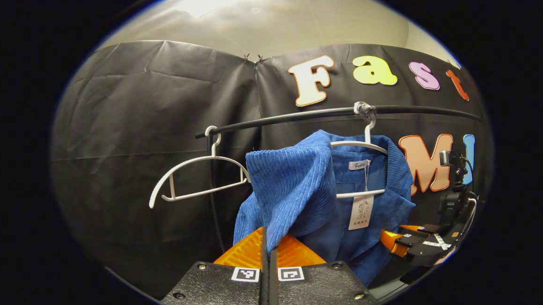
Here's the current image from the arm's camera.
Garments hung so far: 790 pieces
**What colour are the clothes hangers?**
They are white.

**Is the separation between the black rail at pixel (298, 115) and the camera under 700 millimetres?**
Yes

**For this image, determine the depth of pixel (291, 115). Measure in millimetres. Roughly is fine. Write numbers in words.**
Two hundred eighty-eight millimetres

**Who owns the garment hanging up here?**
I can't tell from the photo who owns it.

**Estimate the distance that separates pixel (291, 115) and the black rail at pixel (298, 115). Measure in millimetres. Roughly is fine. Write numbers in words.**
Fourteen millimetres

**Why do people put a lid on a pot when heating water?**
A lid keeps heat and steam in, so the water boils sooner.

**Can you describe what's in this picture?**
A robot gripper's view shows a blue ribbed garment and white hangers on a dark rail, in front of a black backdrop with colourful letters.

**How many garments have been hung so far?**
So far, 790 pieces have been hung.

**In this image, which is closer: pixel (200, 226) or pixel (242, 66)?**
Pixel (200, 226)

